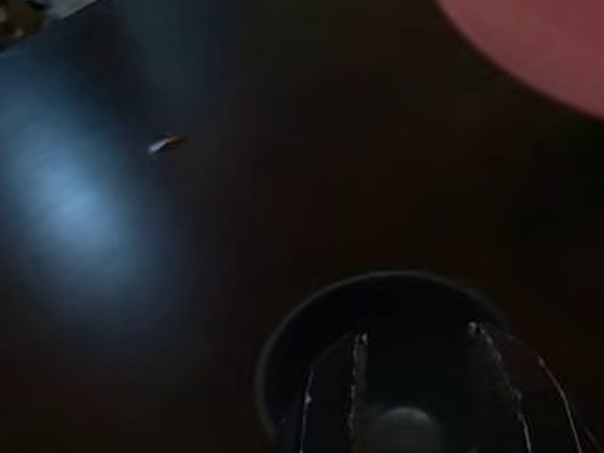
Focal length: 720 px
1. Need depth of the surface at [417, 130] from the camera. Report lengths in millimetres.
458 mm.
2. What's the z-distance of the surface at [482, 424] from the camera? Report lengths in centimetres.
8.8 cm.
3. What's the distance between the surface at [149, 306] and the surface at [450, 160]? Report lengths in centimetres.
19.5 cm.
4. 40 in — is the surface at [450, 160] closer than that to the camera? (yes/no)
Yes.
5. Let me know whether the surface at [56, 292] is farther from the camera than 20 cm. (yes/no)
Yes.
